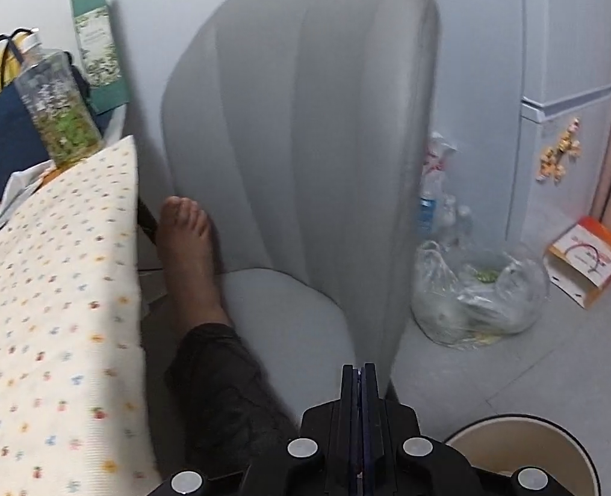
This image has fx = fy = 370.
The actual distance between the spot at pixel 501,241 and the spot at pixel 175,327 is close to 85.2 centimeters.
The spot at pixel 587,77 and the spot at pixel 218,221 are 87.9 centimeters apart.
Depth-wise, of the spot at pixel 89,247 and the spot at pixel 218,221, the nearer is the spot at pixel 89,247.
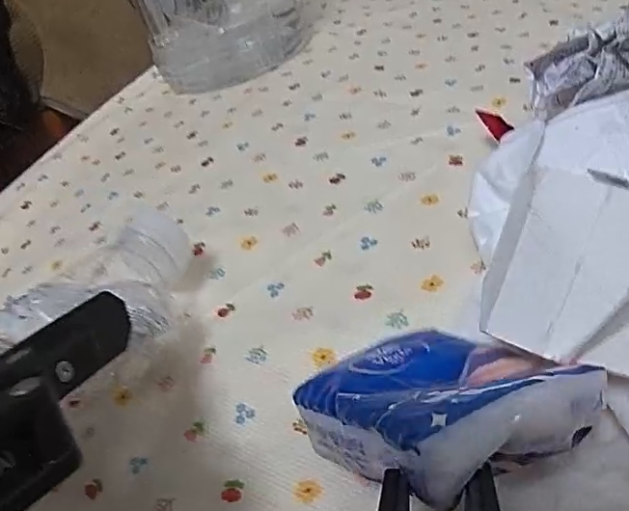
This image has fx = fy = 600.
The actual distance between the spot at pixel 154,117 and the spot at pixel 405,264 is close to 26.5 centimeters.
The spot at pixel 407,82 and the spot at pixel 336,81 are 4.9 centimeters apart.
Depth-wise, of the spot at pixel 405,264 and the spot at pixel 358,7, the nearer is the spot at pixel 405,264.
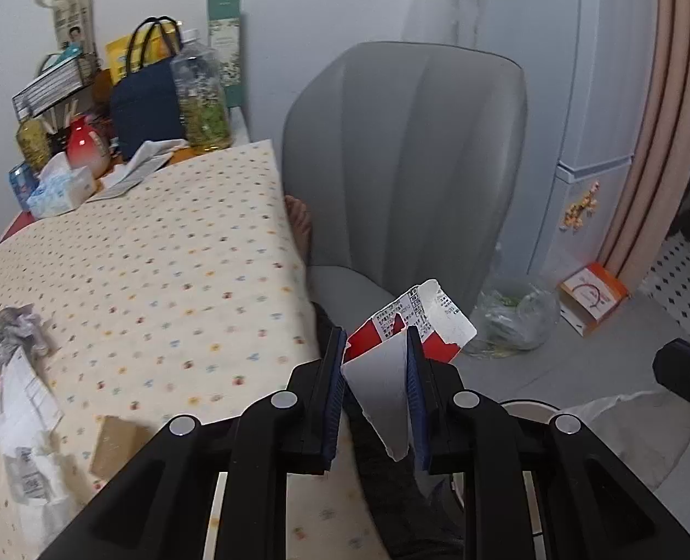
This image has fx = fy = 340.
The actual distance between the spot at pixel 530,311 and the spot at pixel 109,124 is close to 124.4 centimeters.
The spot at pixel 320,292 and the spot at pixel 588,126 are 77.4 centimeters apart.
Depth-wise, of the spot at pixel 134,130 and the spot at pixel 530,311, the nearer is the spot at pixel 134,130.
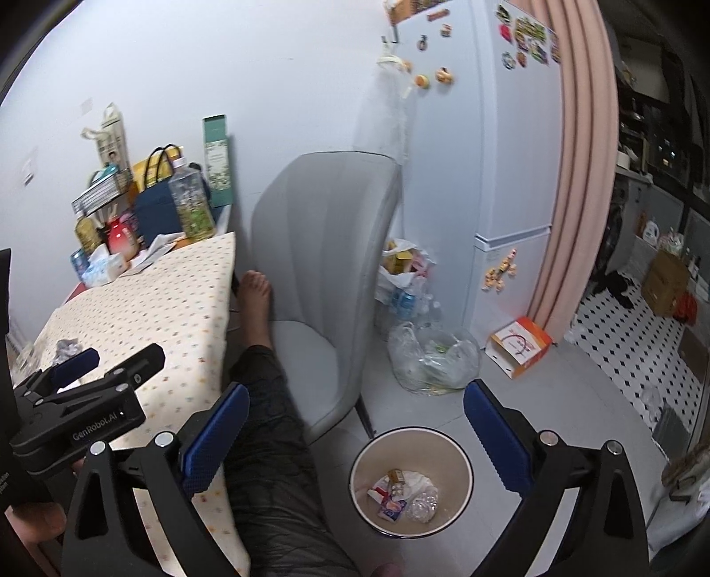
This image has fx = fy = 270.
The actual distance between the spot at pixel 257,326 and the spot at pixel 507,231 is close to 83.9 centimeters.
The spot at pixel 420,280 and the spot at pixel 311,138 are 73.8 centimeters apart.
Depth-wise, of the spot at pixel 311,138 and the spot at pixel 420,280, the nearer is the spot at pixel 311,138.
